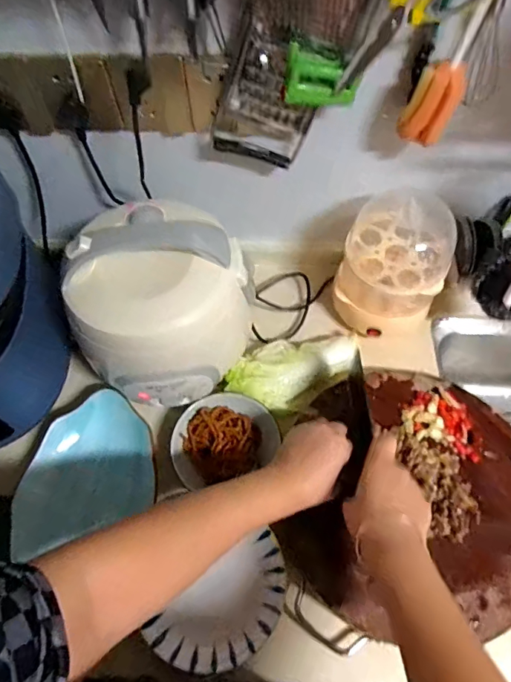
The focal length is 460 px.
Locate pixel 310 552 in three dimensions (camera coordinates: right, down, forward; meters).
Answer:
(0.063, 0.242, 0.528)

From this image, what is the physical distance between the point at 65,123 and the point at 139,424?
40.1 cm

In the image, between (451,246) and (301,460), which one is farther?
(451,246)

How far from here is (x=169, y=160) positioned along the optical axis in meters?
0.62

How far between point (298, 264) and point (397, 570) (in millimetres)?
506

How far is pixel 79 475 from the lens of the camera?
60.4 cm

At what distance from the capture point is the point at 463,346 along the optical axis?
0.83 m

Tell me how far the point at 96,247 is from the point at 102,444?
0.27 m

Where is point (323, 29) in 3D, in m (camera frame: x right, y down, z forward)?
(0.069, -0.316, 0.467)

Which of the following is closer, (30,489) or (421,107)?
(421,107)

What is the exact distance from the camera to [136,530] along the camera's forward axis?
354 millimetres

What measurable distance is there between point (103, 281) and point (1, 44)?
0.27 meters

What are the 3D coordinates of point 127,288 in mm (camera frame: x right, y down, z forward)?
(-142, -58, 509)

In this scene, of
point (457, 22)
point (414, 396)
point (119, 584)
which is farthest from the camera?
point (414, 396)

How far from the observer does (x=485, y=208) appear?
0.68m

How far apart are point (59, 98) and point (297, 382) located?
0.46m

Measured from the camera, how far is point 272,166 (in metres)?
0.62

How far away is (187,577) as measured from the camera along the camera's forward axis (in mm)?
384

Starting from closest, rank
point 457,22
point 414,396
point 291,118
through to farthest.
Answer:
point 457,22, point 291,118, point 414,396

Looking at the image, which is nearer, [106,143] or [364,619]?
[364,619]

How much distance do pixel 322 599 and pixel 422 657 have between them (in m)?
0.20

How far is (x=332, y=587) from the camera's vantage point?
1.666 ft

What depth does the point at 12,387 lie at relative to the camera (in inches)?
21.64
